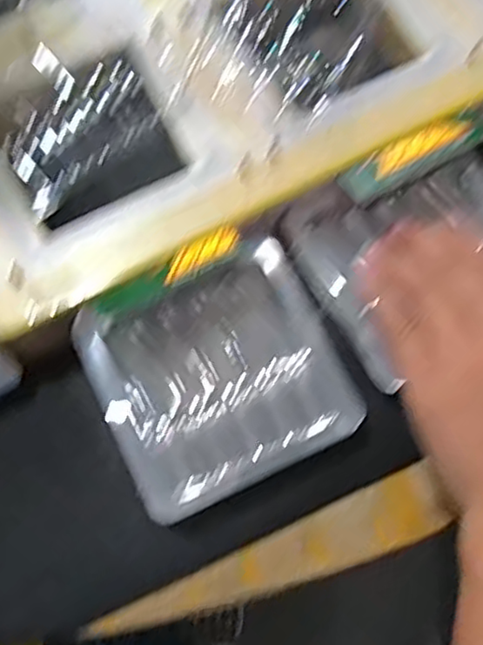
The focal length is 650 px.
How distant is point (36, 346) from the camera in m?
0.332

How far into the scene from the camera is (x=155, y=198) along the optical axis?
12.83 inches

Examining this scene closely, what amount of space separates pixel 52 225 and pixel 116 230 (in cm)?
3.0

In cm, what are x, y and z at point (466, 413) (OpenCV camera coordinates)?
(9.1, 3.7, 25.5)

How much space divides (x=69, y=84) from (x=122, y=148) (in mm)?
45

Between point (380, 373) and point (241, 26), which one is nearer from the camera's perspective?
point (380, 373)

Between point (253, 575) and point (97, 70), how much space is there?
0.870 feet

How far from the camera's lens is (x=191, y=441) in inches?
11.84

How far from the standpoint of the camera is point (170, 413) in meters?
0.305

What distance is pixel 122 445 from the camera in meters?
0.294

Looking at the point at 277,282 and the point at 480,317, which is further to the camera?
the point at 277,282

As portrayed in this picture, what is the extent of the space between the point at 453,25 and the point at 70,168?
213 millimetres

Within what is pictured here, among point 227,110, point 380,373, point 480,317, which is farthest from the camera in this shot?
point 227,110

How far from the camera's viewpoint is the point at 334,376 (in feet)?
0.993

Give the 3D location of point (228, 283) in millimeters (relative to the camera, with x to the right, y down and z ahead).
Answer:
(-5, -18, 320)

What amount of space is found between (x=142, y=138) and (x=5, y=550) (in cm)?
20.9

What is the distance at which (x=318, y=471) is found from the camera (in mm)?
314

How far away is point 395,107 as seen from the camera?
332mm

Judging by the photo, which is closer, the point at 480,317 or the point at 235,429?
the point at 480,317

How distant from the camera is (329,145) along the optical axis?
0.325 metres

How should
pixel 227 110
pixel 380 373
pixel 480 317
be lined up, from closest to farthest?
pixel 480 317
pixel 380 373
pixel 227 110

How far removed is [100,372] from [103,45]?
0.174 metres

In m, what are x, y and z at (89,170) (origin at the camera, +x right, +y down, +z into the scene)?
(-0.074, -0.074, 0.334)
